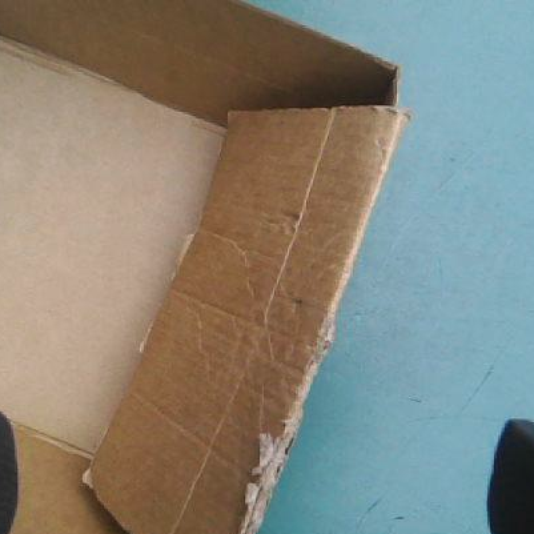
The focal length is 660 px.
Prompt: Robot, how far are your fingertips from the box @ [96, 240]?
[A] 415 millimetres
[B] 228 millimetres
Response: B

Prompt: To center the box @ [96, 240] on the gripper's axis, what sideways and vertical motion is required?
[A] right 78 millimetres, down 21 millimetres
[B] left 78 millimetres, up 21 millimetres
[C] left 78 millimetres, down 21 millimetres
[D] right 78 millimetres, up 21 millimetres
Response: C

